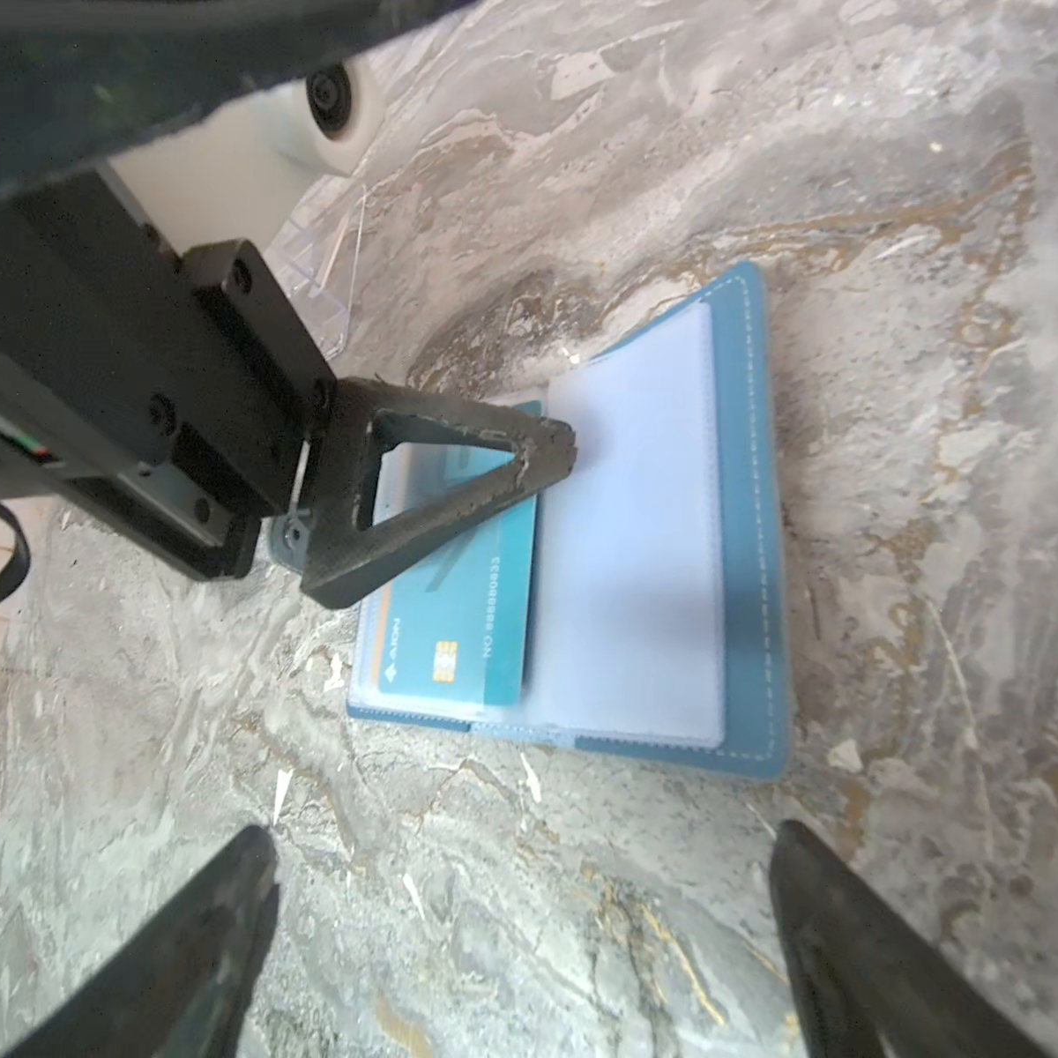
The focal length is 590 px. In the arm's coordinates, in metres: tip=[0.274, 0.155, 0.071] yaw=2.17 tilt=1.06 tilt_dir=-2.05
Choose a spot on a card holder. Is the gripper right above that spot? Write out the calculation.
Card holder: pixel (751, 548)
Spot straight below the gripper: (676, 833)
Error right in the picture ≈ 0.033 m
Error up in the picture ≈ 0.052 m
Picture right, in the arm's axes = (cos(yaw), sin(yaw)) = (cos(2.17), sin(2.17)) = (-0.564, 0.826)
Picture up, in the arm's axes = (-sin(yaw), cos(yaw)) = (-0.826, -0.564)
Move = error right × picture right + error up × picture up = 0.033 × (-0.564, 0.826) + 0.052 × (-0.826, -0.564) = (-0.062, -0.002) m
Goal = tip + move = (0.274, 0.155) + (-0.062, -0.002) = (0.212, 0.153) m
Distance to move = √((-0.062)² + (-0.002)²) = 0.062 m
Lined up (within 0.02 m)? 0.062 ≥ 0.02, so no
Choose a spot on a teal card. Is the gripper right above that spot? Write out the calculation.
Teal card: pixel (465, 623)
Spot straight below the gripper: (676, 833)
Error right in the picture ≈ -0.052 m
Error up in the picture ≈ 0.051 m
Picture right, in the arm's axes = (cos(yaw), sin(yaw)) = (cos(2.17), sin(2.17)) = (-0.564, 0.826)
Picture up, in the arm's axes = (-sin(yaw), cos(yaw)) = (-0.826, -0.564)
Move = error right × picture right + error up × picture up = -0.052 × (-0.564, 0.826) + 0.051 × (-0.826, -0.564) = (-0.013, -0.072) m
Goal = tip + move = (0.274, 0.155) + (-0.013, -0.072) = (0.261, 0.083) m
Distance to move = √((-0.013)² + (-0.072)²) = 0.073 m
Lined up (within 0.02 m)? 0.073 ≥ 0.02, so no
